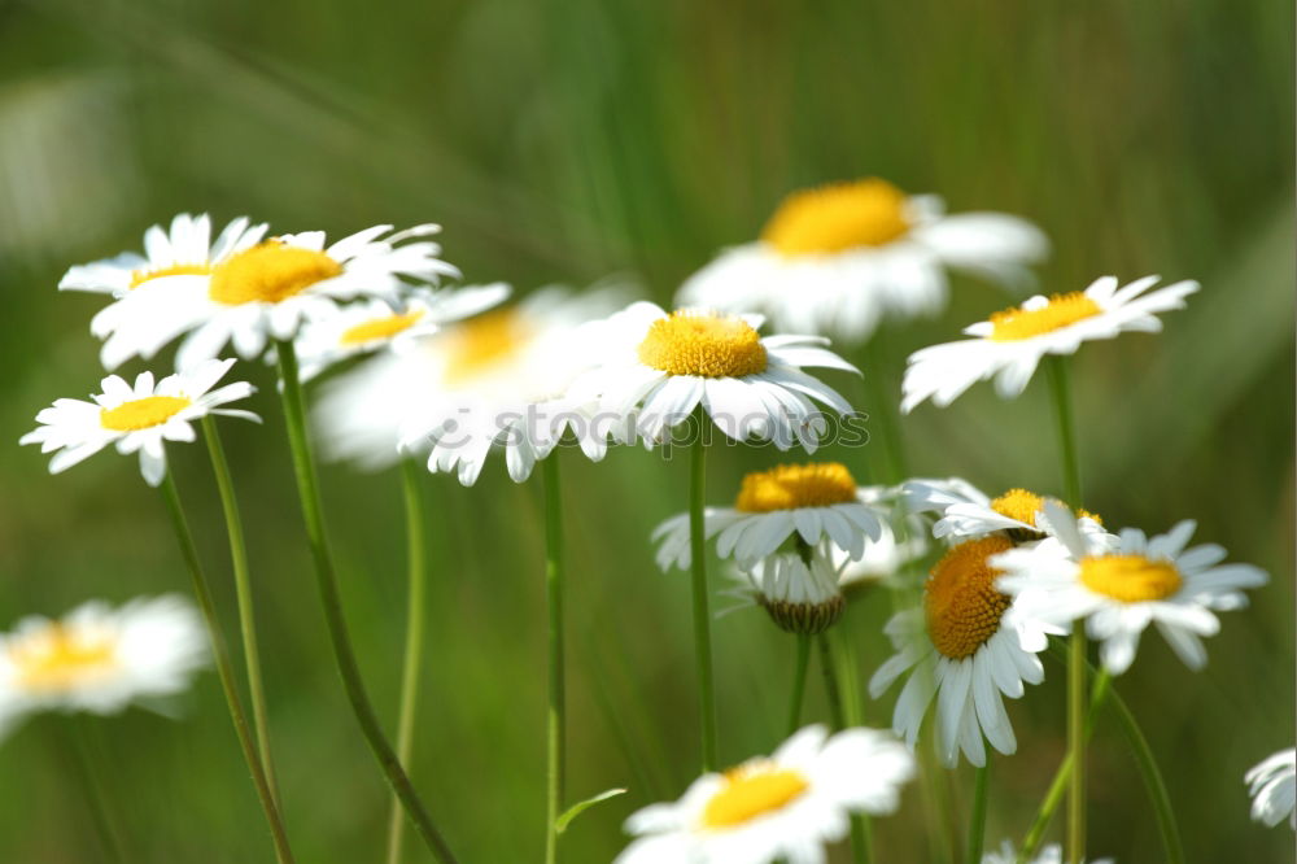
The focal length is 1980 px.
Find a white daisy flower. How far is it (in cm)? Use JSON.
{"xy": [861, 258], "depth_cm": 24.6}
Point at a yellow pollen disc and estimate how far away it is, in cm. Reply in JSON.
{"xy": [838, 218], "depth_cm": 25.3}
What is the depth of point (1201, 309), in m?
0.248
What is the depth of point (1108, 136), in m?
0.267
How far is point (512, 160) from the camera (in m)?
0.337
